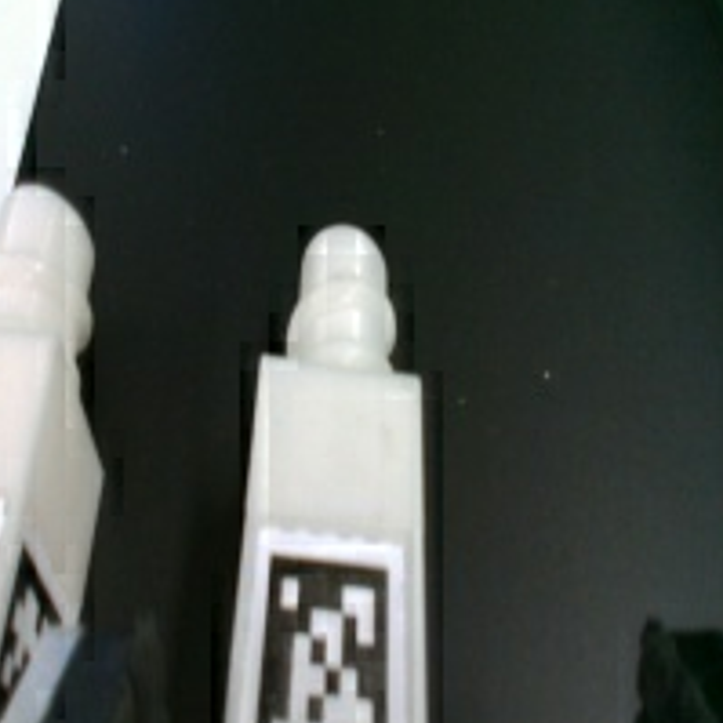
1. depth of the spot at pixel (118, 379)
The spot at pixel (118, 379) has a depth from the camera of 0.137 m.
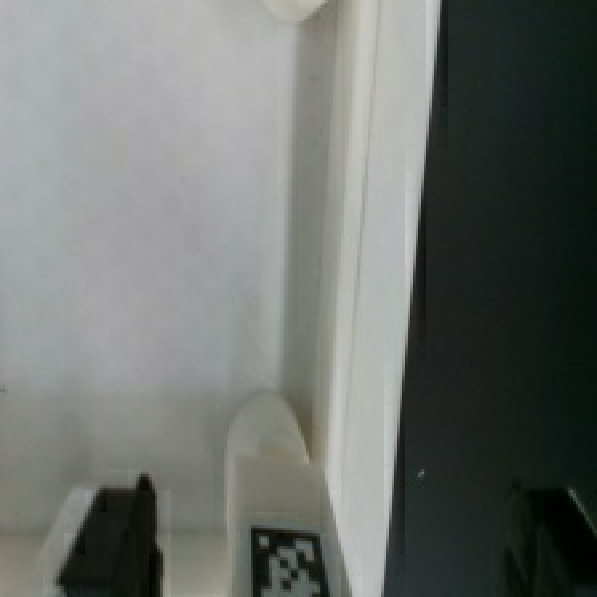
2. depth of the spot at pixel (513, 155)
The spot at pixel (513, 155) has a depth from the camera of 0.187 m.
